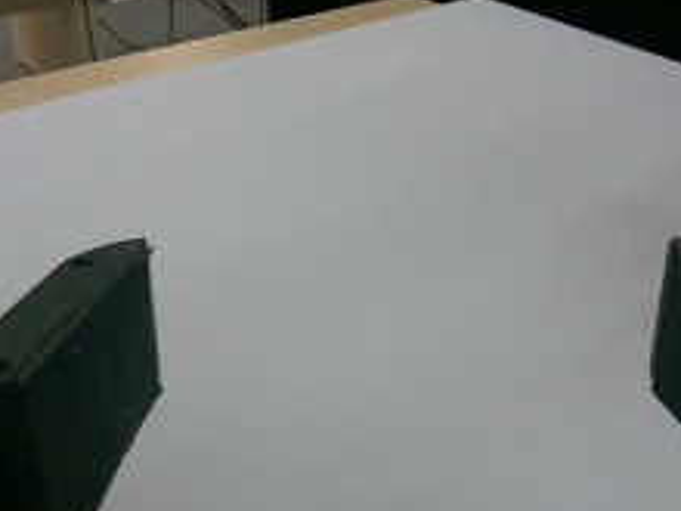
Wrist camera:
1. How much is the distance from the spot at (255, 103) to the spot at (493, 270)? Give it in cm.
21.5 centimeters
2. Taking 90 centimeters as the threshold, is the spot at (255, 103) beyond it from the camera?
no
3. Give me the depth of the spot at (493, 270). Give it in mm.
320 millimeters
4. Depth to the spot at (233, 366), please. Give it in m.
0.264 meters
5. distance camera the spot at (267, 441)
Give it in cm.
23.7 centimeters
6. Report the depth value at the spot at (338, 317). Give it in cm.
28.9 centimeters
